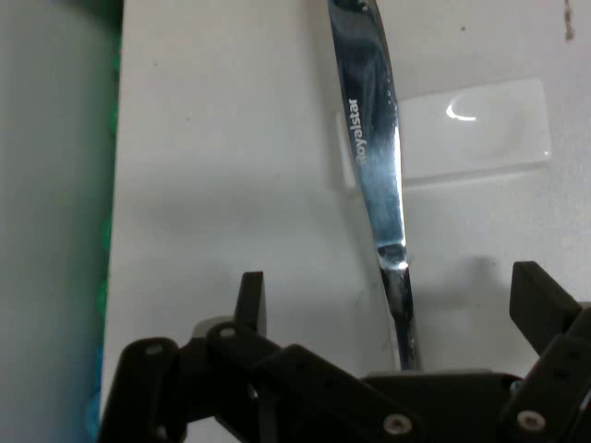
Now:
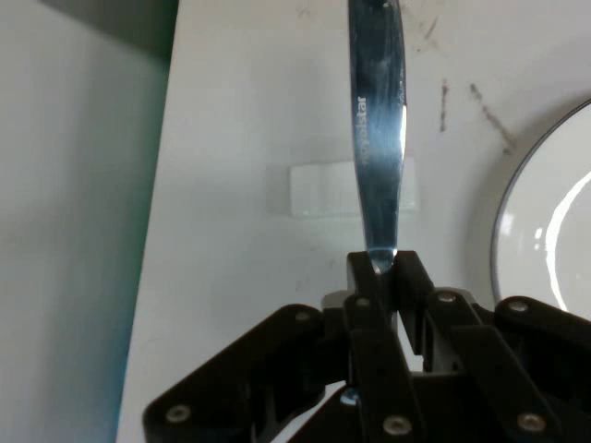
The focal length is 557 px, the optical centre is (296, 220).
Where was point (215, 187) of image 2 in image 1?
[213, 159]
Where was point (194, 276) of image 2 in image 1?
[192, 296]
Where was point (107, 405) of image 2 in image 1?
out of view
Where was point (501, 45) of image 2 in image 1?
out of view
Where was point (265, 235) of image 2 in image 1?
[299, 224]
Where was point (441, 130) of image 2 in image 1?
[569, 38]
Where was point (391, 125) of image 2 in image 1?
moved
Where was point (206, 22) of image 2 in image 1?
out of view
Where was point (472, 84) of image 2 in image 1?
out of view
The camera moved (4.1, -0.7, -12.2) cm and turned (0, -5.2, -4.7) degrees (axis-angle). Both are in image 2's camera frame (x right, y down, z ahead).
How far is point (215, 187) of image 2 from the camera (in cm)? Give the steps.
Match in image 1: (213, 159)
Lens distortion: small
Without the rotation = (213, 159) rotated by (0, 5.2, 4.7) degrees = (269, 155)
Disparity in x = 269 - 215 = 54 px
Pixels from centre = 269 - 296 = -27 px
Depth = (focal length * move right - pixels from centre * move ahead) / disparity = (557 * 4.1 - (-27) * (-12.2)) / 54 = (2283.7 - 329.4) / 54 = 1954.3 / 54 = 36.2 cm
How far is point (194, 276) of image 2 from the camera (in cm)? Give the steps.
Match in image 1: (192, 296)
Lens distortion: small
Without the rotation = (192, 296) rotated by (0, 5.2, 4.7) degrees = (238, 288)
Disparity in x = 238 - 194 = 44 px
Pixels from centre = 238 - 296 = -58 px
Depth = (focal length * move right - pixels from centre * move ahead) / disparity = (557 * 4.1 - (-58) * (-12.2)) / 44 = (2283.7 - 707.6) / 44 = 1576.1 / 44 = 35.8 cm
